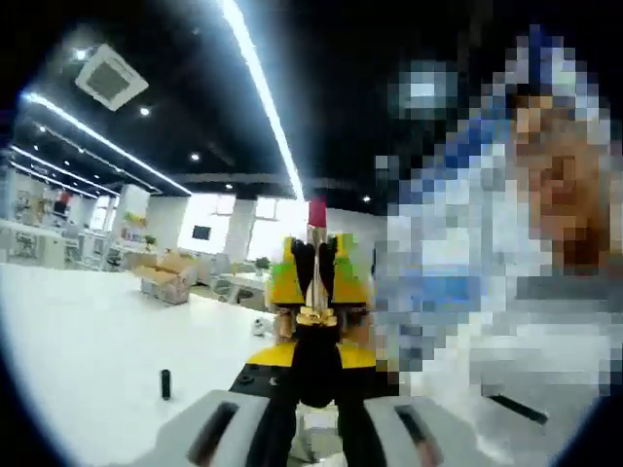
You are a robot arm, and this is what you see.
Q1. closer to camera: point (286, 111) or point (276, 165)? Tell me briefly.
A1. Between point (286, 111) and point (276, 165), the one that comes first in depth is point (286, 111).

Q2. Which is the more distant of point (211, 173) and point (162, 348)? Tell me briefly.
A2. Measured from the camera, the farther of point (211, 173) and point (162, 348) is point (211, 173).

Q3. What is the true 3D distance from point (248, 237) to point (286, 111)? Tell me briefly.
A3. The distance separating point (248, 237) and point (286, 111) is roughly 11.3 feet.

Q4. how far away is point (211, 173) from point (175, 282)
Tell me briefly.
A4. The Euclidean distance from point (175, 282) to point (211, 173) measures 15.2 feet.

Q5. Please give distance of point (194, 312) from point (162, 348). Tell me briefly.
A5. As the crow flies, point (194, 312) to point (162, 348) is 1.1 feet.

